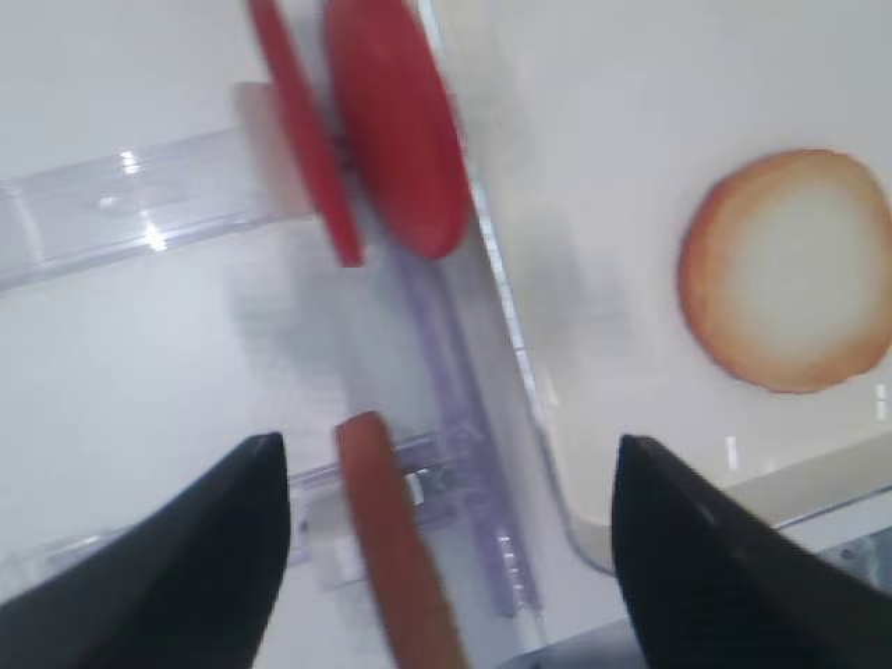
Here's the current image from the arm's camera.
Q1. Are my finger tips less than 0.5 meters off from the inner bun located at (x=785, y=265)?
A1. Yep

